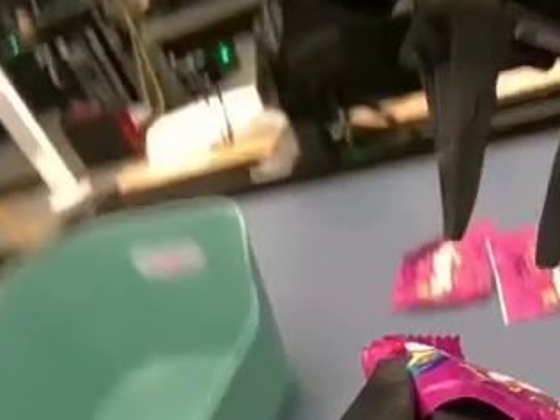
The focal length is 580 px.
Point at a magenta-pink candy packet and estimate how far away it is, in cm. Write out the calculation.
Position in the image: (445, 279)
Opposite edges: (397, 274), (488, 259)
Apparent size = √((488 − 397)² + (274 − 259)²) = 92 px
Physical size ≈ 6.8 cm
Depth = focal length × physical size ÷ apparent size = 580 × 6.8 ÷ 92 = 42.9 cm
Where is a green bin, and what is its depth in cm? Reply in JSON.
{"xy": [110, 381], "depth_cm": 43.5}
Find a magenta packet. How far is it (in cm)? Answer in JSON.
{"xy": [539, 291], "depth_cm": 37.3}
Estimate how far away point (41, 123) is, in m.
4.301
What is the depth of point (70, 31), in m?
4.167
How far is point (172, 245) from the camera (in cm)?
37.7
